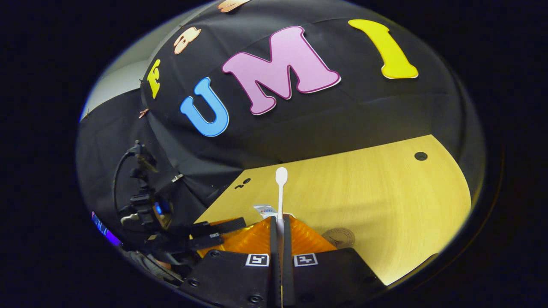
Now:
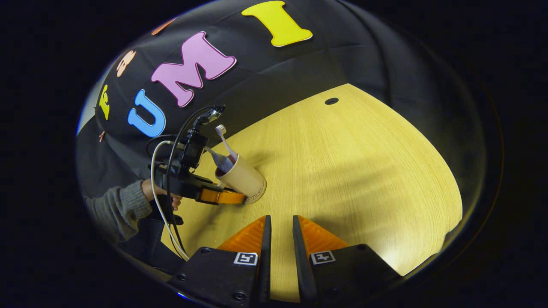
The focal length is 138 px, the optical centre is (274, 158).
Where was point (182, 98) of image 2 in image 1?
[258, 104]
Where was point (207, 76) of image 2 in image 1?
[300, 87]
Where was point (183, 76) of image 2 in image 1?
[267, 77]
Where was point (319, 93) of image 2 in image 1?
[406, 140]
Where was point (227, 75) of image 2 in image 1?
[324, 93]
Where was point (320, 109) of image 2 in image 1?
[410, 163]
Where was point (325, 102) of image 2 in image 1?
[415, 155]
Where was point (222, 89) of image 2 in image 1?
[312, 108]
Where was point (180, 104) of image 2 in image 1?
[254, 110]
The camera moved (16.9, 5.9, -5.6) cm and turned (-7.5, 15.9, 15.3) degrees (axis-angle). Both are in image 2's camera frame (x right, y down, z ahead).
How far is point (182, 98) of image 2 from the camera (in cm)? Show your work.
In image 1: (258, 104)
Lens distortion: too large to triangulate
Estimated depth ≈ 47.1 cm
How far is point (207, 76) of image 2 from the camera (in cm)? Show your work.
In image 1: (300, 87)
Lens distortion: too large to triangulate
Estimated depth ≈ 41.3 cm
